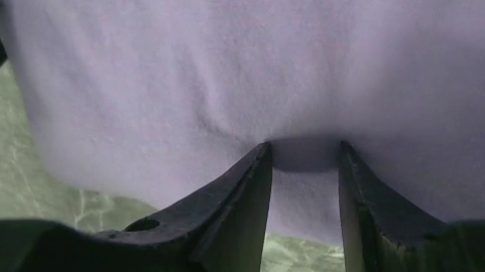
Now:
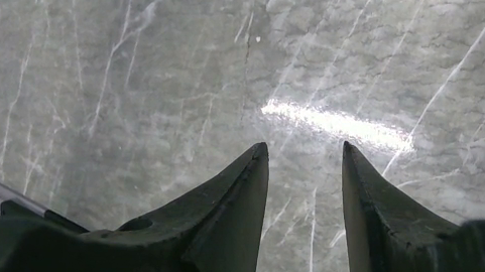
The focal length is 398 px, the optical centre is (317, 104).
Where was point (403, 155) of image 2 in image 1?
out of view
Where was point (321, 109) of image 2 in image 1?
out of view
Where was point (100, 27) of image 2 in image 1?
[54, 191]
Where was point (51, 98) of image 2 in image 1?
hidden
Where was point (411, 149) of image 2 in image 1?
out of view
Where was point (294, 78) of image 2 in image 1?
out of view
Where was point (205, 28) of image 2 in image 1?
hidden
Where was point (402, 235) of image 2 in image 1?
on the gripper
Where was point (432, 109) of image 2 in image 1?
out of view
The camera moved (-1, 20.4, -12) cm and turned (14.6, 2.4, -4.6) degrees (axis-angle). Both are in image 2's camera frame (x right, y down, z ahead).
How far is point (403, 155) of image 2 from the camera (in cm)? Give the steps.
Same point in image 1: out of view, so can't triangulate
Depth: about 27.7 cm
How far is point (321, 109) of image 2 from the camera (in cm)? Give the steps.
Same point in image 1: out of view, so can't triangulate
Depth: about 30.0 cm
